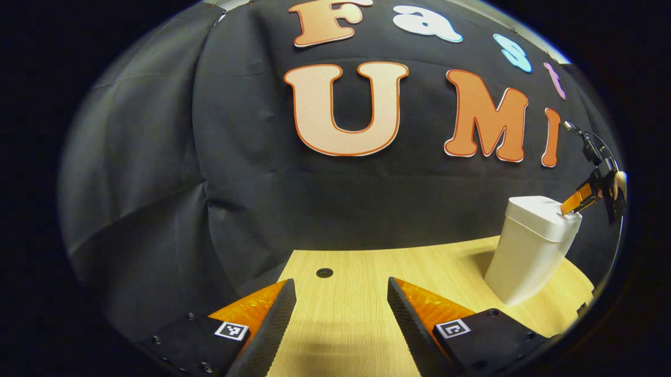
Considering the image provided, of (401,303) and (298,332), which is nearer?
(401,303)

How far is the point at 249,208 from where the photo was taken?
0.546 m

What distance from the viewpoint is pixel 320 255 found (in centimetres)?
69.6

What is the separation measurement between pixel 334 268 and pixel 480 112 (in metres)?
0.774

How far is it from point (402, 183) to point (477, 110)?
37.5 centimetres

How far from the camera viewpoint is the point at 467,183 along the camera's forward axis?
0.533 m

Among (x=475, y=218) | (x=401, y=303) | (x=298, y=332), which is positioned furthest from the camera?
(x=475, y=218)

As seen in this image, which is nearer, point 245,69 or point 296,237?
point 245,69

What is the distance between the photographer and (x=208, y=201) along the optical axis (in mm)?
463

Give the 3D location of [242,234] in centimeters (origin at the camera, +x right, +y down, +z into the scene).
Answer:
(-30.2, 16.5, 54.5)

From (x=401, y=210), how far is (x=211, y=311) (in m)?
0.741

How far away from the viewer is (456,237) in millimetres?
637

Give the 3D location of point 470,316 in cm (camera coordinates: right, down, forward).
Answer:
(7.0, 7.4, 5.7)

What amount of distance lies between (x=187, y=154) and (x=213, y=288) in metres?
0.451

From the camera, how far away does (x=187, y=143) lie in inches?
15.14

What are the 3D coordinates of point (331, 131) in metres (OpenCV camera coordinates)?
(-0.011, -0.183, 0.515)

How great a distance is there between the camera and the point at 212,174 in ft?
1.500

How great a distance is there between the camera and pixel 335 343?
30.8 centimetres

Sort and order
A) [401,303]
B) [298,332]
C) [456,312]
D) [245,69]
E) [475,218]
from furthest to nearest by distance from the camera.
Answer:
[475,218] > [245,69] > [298,332] > [401,303] > [456,312]

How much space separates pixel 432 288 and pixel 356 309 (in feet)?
0.815

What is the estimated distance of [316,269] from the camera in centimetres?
61.8

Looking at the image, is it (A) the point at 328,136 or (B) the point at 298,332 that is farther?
(A) the point at 328,136

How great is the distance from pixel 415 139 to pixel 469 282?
549mm
